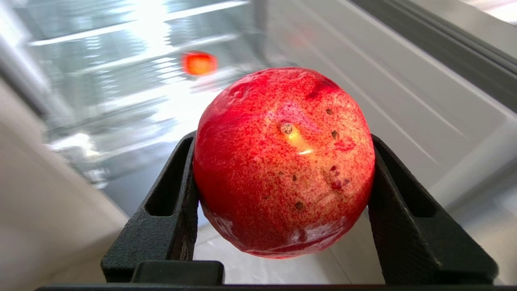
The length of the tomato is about 10.1cm.
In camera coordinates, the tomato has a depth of 71.7cm.
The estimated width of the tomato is 6.5cm.
